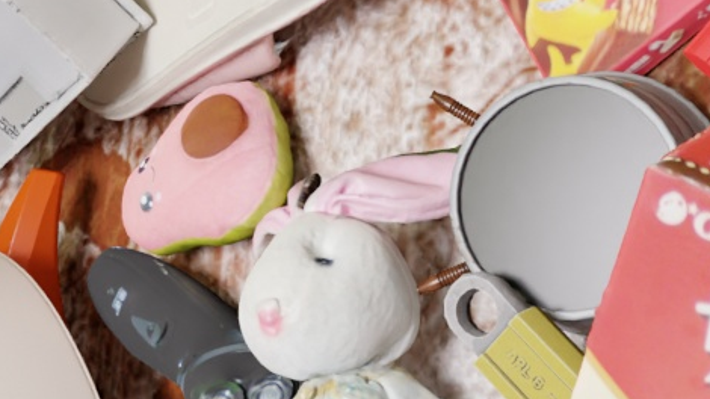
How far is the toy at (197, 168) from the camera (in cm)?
70.7
